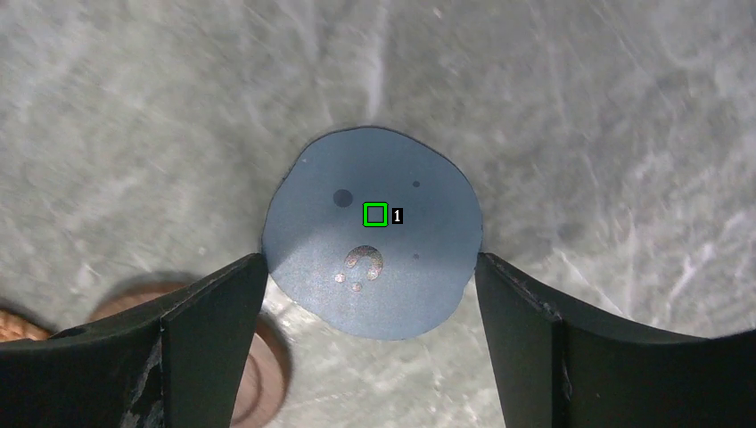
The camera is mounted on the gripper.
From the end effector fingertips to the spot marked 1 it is 1.9 cm.
